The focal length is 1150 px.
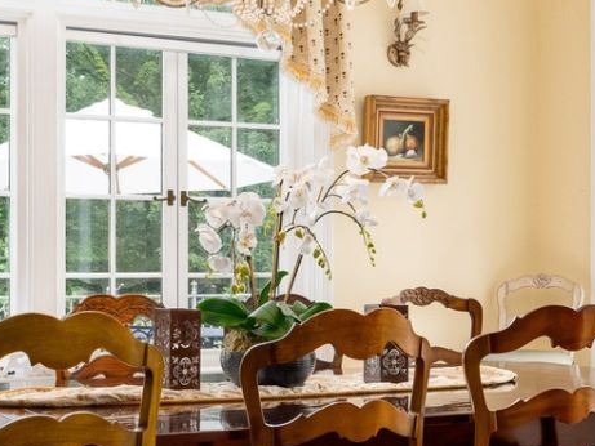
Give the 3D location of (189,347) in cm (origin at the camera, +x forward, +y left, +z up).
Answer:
(286, 27, -31)

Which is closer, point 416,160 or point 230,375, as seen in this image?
point 230,375

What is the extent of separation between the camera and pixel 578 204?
5.56 meters

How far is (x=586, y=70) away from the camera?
553 centimetres

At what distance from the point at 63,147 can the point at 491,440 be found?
2584mm

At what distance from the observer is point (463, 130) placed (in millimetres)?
5677

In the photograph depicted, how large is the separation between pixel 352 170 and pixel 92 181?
232 cm

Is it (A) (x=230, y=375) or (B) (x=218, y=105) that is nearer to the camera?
(A) (x=230, y=375)

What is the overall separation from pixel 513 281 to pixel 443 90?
0.99 meters

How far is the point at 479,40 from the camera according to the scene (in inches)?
225

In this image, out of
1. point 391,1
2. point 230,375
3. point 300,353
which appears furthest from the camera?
point 391,1

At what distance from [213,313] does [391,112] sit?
275cm

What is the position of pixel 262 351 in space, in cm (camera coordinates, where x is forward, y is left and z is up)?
(229, 7, -26)

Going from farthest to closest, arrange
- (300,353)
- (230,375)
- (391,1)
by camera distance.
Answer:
(391,1), (230,375), (300,353)

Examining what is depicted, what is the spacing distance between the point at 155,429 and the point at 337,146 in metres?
3.17

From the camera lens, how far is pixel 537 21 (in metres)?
5.87

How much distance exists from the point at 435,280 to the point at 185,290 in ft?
4.11

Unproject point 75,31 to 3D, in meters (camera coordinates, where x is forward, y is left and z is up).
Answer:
(4.90, 0.95, 0.82)

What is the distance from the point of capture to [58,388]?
2.91 m

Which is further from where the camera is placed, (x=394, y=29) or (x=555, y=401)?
(x=394, y=29)

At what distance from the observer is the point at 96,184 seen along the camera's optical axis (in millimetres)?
4911

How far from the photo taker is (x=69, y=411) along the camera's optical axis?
102 inches

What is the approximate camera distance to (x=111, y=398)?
2.66 metres
